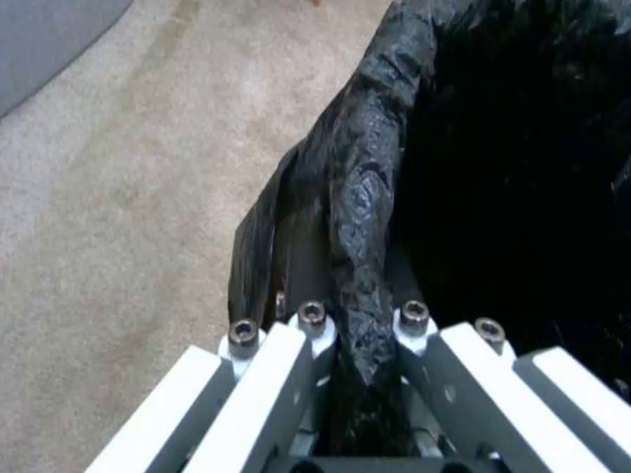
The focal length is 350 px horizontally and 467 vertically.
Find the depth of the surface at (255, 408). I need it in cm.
Maybe 6.8cm.
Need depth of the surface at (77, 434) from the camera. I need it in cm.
The surface at (77, 434) sits about 35.5cm away.
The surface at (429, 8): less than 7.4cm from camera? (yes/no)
no
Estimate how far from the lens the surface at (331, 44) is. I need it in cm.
That's 89.6cm.
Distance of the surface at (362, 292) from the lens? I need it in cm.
I'd estimate 9.5cm.
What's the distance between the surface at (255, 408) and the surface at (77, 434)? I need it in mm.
Roughly 394mm.
